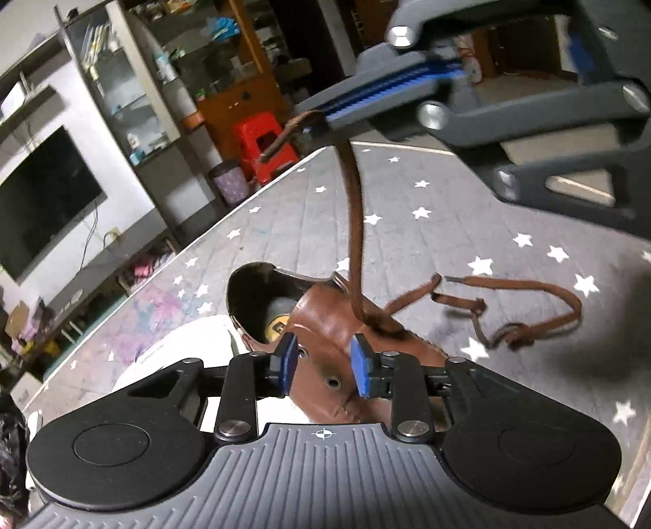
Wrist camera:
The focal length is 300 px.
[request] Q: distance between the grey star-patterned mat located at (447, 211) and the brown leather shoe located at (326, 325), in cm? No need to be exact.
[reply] 26 centimeters or so.
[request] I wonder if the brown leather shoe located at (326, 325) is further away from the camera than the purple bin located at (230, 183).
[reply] no
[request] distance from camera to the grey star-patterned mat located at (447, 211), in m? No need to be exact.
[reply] Estimated at 0.37 meters.
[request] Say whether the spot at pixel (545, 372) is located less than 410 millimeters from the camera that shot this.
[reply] yes
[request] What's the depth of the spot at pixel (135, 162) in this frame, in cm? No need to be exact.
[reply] The depth is 153 centimeters.
